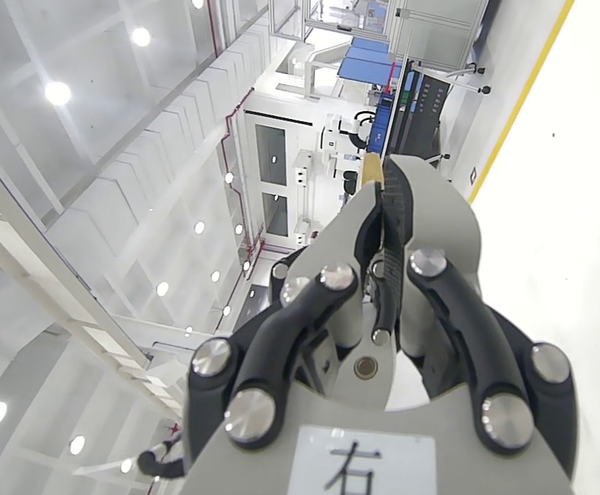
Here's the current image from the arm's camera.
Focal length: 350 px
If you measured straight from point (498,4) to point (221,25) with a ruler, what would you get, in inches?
159.2in
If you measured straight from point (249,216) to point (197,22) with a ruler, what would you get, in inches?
141.0in
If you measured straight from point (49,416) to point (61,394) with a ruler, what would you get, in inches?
8.6in
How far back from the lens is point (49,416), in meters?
4.169m.
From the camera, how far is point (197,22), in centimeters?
Looks like 467.3cm.
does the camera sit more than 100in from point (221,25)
Yes
